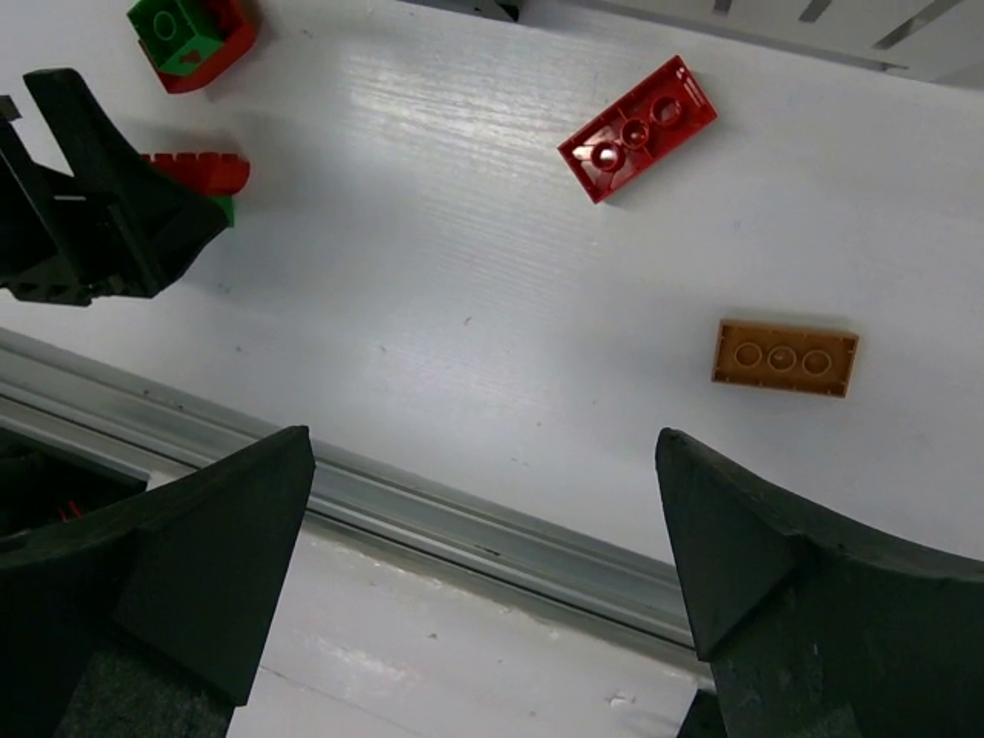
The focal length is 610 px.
Input: Pushing the green brick located at (x=179, y=34) away from the red lego located at (x=664, y=108): right or left, camera view?
[a] left
[b] right
Output: a
Input: Sweeping a vertical line from the image's left edge toward its right, would it reach the green brick located at (x=179, y=34) before the red lego located at (x=664, y=108)?
[a] yes
[b] no
Output: a
